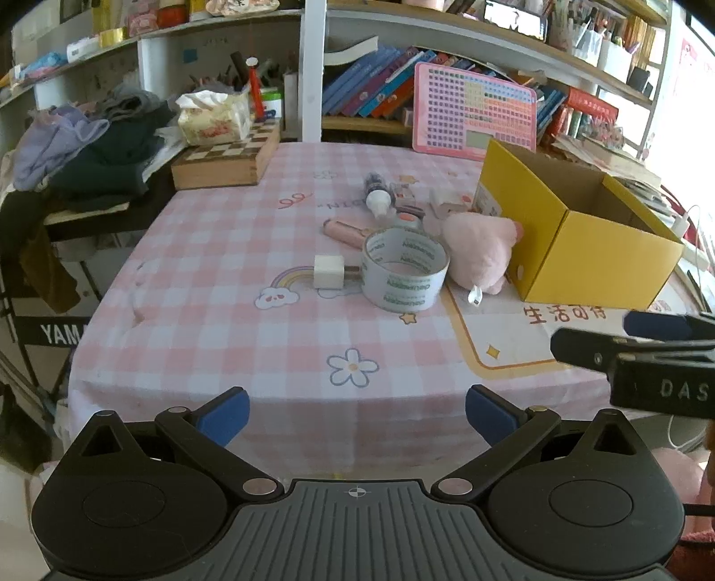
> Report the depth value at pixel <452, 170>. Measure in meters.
About 0.588 meters from the camera.
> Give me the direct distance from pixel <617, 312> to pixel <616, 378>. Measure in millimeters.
About 338 millimeters apart.
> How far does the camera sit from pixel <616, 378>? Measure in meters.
Close to 0.096 meters.
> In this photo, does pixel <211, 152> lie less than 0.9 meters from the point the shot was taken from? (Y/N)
Y
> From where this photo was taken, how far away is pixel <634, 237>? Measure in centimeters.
25.5 centimeters, roughly.
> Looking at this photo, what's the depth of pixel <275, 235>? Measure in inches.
Approximately 14.9 inches.
